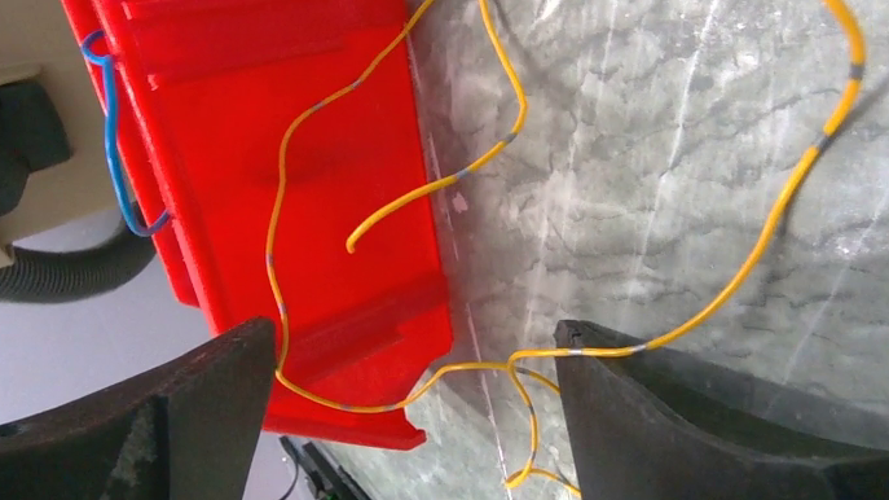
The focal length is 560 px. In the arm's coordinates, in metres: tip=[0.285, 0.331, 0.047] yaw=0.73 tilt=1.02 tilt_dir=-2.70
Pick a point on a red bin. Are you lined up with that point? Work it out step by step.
Red bin: at (245, 31)
Going straight down, the gripper lands at: (518, 284)
Gap right in the picture ≈ -0.044 m
Gap up in the picture ≈ 0.070 m
Picture right, in the arm's axes = (cos(yaw), sin(yaw)) = (cos(0.73), sin(0.73)) = (0.745, 0.667)
Picture up, in the arm's axes = (-sin(yaw), cos(yaw)) = (-0.667, 0.745)
Move = gap right * picture right + gap up * picture up = -0.044 * (0.745, 0.667) + 0.070 * (-0.667, 0.745) = (-0.079, 0.023) m
New position = tip + move = (0.285, 0.331) + (-0.079, 0.023) = (0.206, 0.354) m
Distance to move = sqrt((-0.079)^2 + 0.023^2) = 0.082 m
Lined up (within 0.02 m)? 0.082 >= 0.02, so no
